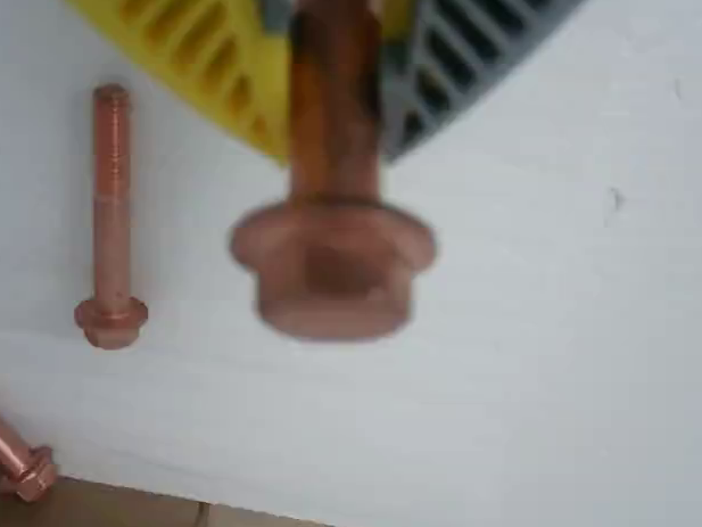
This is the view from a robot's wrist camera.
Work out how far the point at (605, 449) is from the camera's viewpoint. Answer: 0.202 m
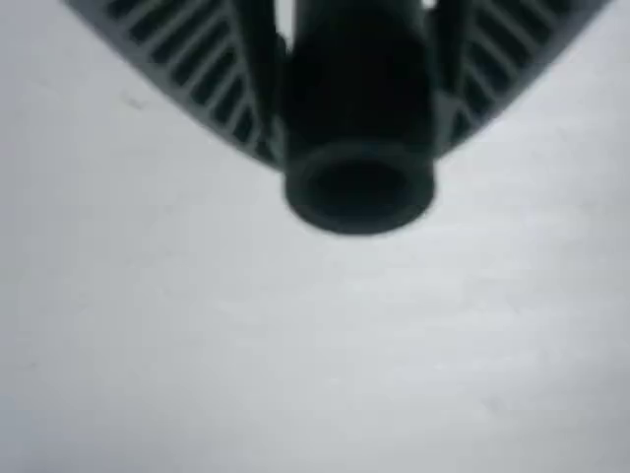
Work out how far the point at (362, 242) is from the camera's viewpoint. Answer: 0.234 m
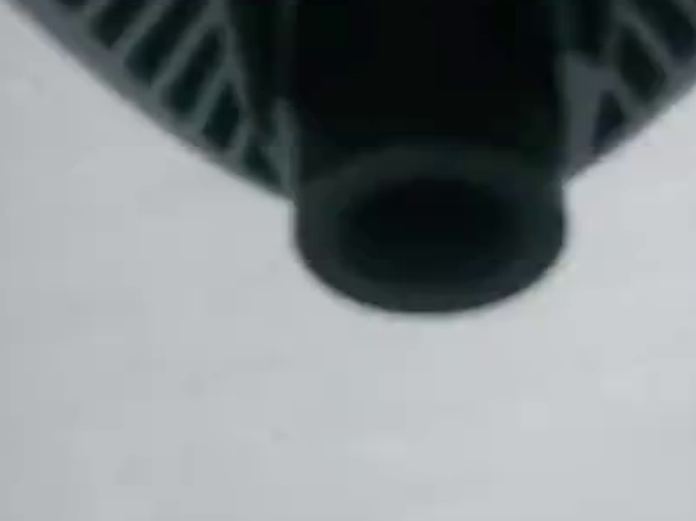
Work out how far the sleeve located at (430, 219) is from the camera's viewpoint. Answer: 0.084 m
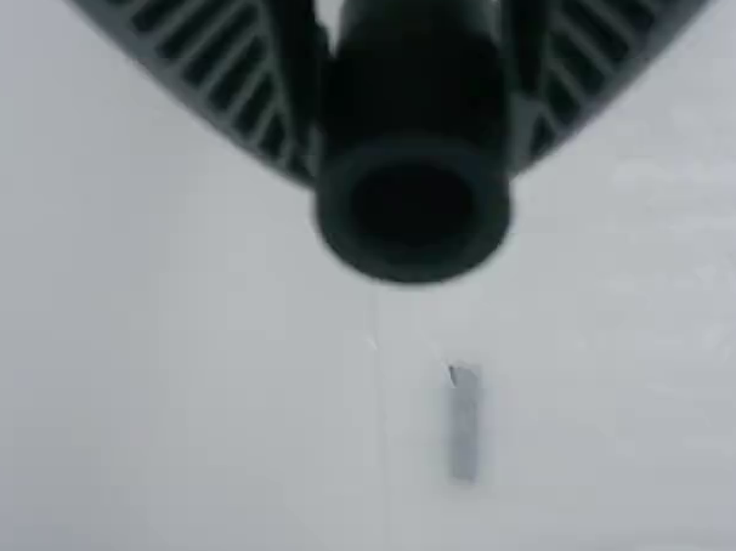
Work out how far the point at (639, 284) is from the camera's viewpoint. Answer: 0.239 m
